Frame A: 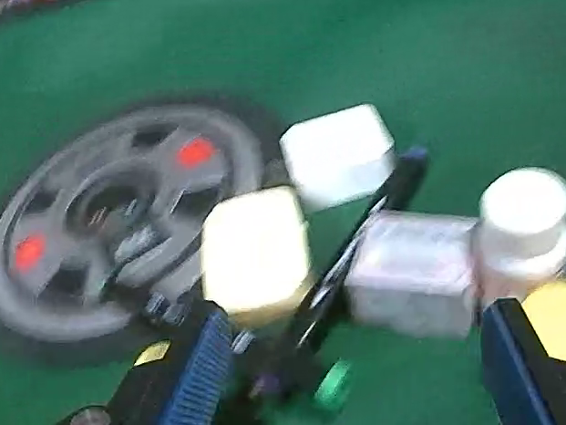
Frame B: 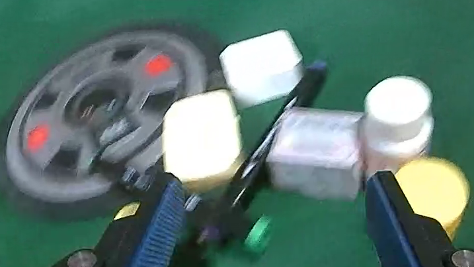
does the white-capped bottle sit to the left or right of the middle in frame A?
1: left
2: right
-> 2
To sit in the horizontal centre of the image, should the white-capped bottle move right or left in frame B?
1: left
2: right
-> 1
